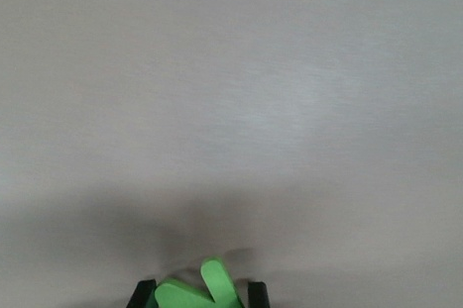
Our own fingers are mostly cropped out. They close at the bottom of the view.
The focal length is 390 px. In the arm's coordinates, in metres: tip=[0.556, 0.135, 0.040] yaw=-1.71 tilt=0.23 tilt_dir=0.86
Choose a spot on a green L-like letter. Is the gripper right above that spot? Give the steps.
Green L-like letter: at (183, 303)
Where the gripper would land: (202, 300)
Error right in the picture: about -0.005 m
Error up in the picture: about 0.003 m
Picture right, in the arm's axes = (cos(yaw), sin(yaw)) = (cos(-1.71), sin(-1.71)) = (-0.139, -0.990)
Picture up, in the arm's axes = (-sin(yaw), cos(yaw)) = (0.990, -0.139)
Move = error right * picture right + error up * picture up = -0.005 * (-0.139, -0.990) + 0.003 * (0.990, -0.139) = (0.004, 0.005) m
Goal = tip + move = (0.556, 0.135) + (0.004, 0.005) = (0.560, 0.140) m
Length of the move = sqrt(0.004^2 + 0.005^2) = 0.006 m
Lined up (within 0.02 m)? 0.006 < 0.02, so yes
